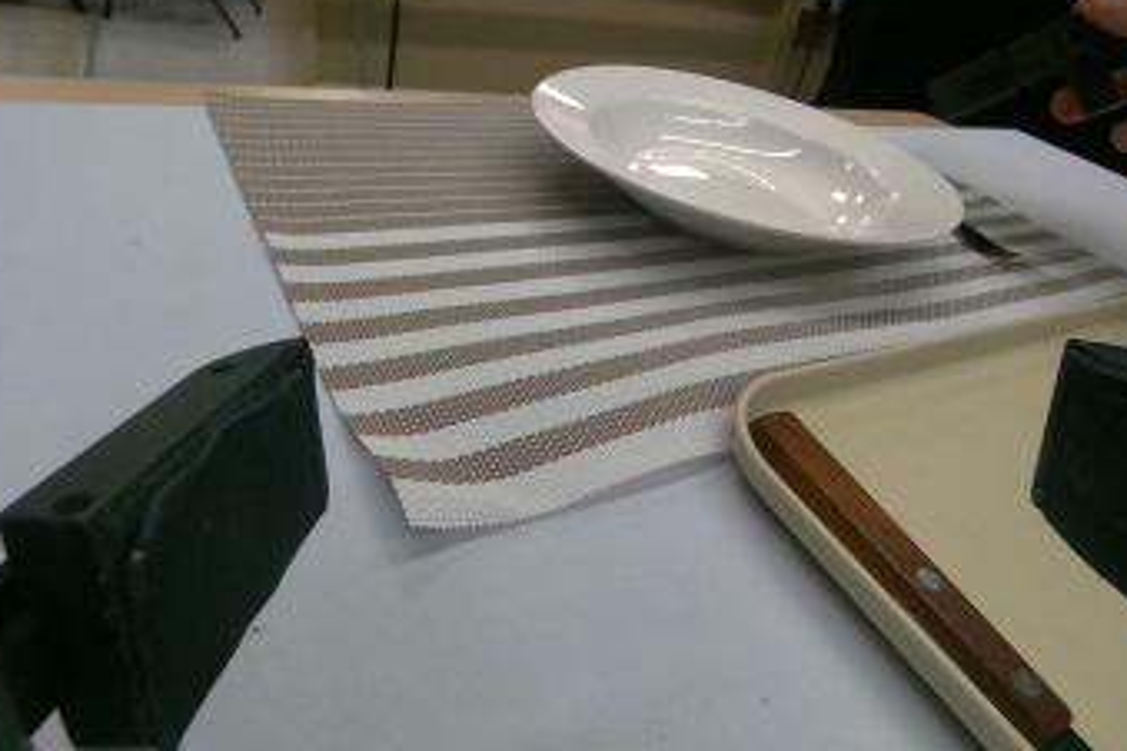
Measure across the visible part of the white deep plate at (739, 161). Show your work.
Real size ≈ 19.2 cm
Edges: (533, 102), (949, 230)
Apparent size = √((949 - 533)² + (230 - 102)²) = 435 px
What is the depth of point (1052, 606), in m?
0.185
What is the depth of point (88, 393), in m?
0.178
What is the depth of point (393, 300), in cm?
23.7
